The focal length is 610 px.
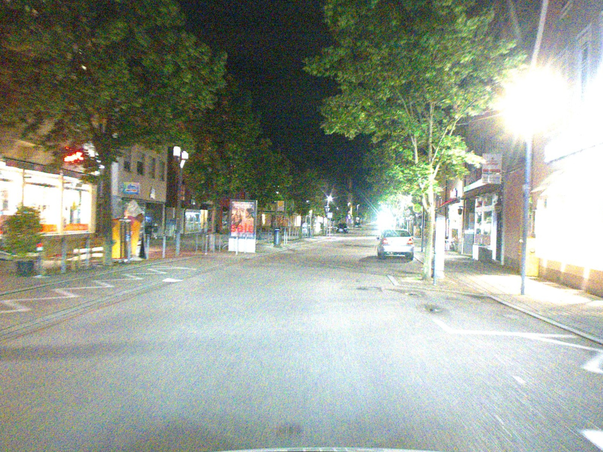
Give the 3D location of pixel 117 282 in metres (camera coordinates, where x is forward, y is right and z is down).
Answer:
(14.84, -4.49, 1.31)

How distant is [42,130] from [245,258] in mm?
9759

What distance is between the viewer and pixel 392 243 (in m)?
29.7

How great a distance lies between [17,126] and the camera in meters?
18.3

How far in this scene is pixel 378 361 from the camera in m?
7.03

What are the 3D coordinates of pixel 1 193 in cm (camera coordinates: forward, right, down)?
(2149, -1059, -109)

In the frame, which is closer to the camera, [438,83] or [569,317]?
[569,317]

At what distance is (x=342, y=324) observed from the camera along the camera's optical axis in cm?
960

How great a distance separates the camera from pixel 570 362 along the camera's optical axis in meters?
7.40

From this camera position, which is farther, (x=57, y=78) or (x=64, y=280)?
(x=57, y=78)

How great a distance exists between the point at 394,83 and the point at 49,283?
9839 mm

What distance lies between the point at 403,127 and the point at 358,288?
488 centimetres

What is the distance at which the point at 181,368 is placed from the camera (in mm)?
6475

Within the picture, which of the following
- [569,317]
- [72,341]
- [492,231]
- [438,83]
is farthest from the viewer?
[492,231]

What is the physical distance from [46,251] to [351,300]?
7.93 meters

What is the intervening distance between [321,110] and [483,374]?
12.1 m

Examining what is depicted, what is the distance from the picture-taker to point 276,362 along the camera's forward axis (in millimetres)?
6915

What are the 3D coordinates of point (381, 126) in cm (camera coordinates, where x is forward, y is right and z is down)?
(1908, 252, -297)

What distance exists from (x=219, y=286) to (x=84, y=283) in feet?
10.3

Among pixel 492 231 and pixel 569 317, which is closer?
pixel 569 317

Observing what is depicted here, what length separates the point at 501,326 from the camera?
393 inches

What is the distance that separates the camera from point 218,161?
3014cm

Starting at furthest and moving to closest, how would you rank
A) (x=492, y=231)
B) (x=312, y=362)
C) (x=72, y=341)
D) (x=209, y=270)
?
(x=492, y=231)
(x=209, y=270)
(x=72, y=341)
(x=312, y=362)
